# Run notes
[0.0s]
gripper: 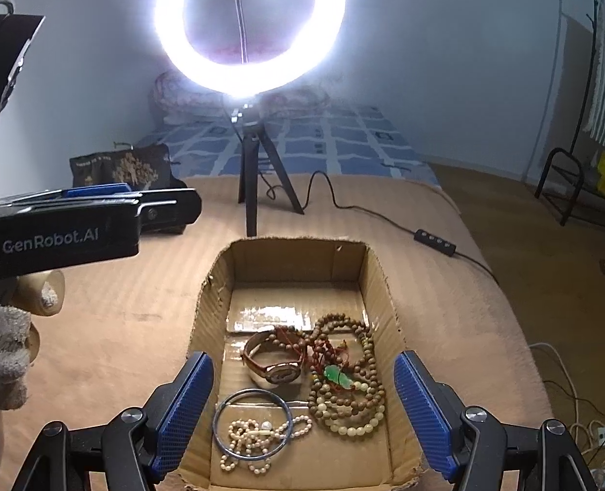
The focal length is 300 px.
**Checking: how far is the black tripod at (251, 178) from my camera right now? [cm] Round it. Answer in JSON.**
{"result_cm": 42}

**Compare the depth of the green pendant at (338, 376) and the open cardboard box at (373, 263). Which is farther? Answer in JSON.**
{"result": "open cardboard box"}

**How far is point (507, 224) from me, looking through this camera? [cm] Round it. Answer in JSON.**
{"result_cm": 117}

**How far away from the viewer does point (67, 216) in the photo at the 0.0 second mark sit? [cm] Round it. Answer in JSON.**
{"result_cm": 8}

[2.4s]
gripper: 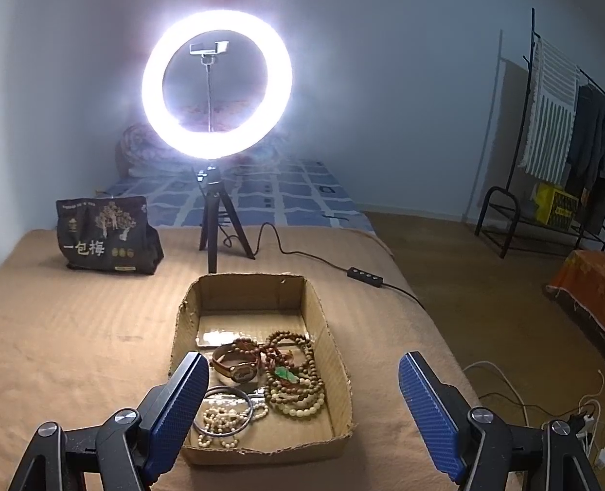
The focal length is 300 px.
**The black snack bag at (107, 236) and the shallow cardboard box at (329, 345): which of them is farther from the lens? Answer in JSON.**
{"result": "black snack bag"}

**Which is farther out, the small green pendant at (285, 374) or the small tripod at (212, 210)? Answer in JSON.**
{"result": "small tripod"}

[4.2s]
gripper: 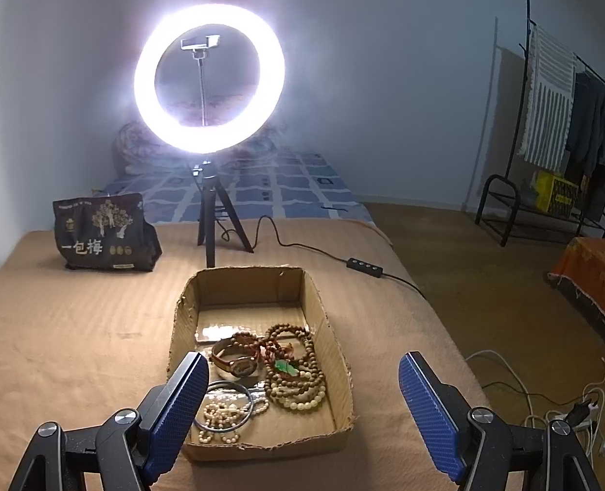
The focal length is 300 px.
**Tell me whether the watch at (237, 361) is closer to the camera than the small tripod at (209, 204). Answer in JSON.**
{"result": true}

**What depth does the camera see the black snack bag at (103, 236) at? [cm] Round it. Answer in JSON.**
{"result_cm": 48}

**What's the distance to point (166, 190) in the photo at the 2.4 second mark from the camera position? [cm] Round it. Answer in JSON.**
{"result_cm": 100}

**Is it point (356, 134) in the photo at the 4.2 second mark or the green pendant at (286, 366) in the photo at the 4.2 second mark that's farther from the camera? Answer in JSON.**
{"result": "point (356, 134) in the photo at the 4.2 second mark"}

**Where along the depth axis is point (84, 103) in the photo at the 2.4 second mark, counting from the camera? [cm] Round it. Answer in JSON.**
{"result_cm": 79}

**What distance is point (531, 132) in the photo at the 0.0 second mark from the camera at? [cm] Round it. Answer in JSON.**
{"result_cm": 143}

